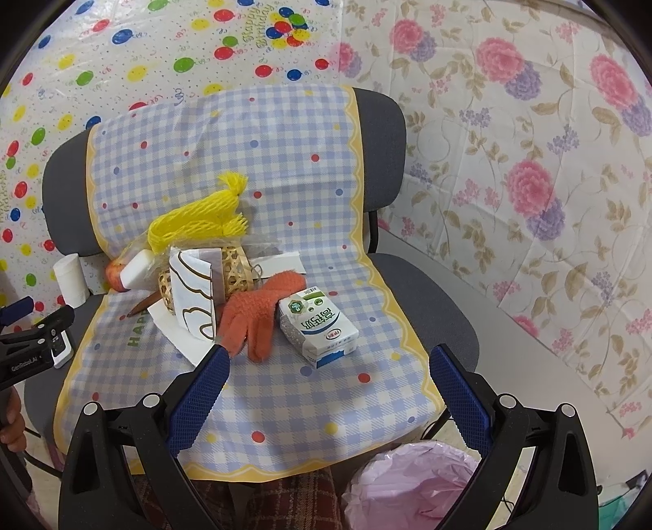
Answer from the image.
> Tell me the width of the milk carton in the real world.
About 7.9 cm
> Checking: how far is the milk carton from my camera right now?
About 33.1 cm
